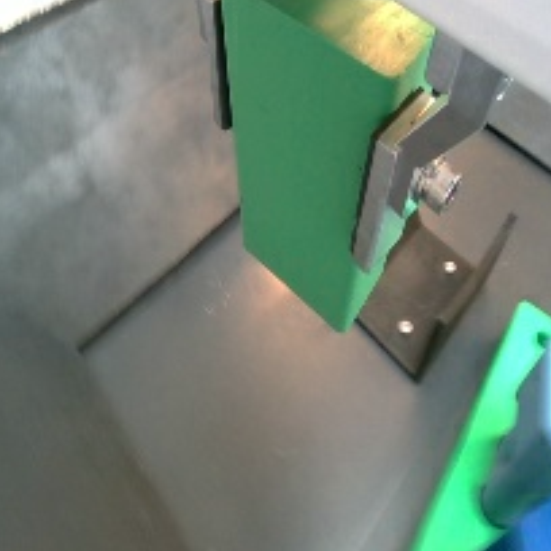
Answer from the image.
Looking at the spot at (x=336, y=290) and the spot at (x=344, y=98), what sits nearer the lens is the spot at (x=344, y=98).
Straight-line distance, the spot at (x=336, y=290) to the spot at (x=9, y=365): 26.0 cm.
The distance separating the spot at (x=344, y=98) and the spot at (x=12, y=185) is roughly 33.5 cm.
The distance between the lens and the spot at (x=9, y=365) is 31.2 cm.
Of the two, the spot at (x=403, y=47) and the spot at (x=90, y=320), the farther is the spot at (x=90, y=320).
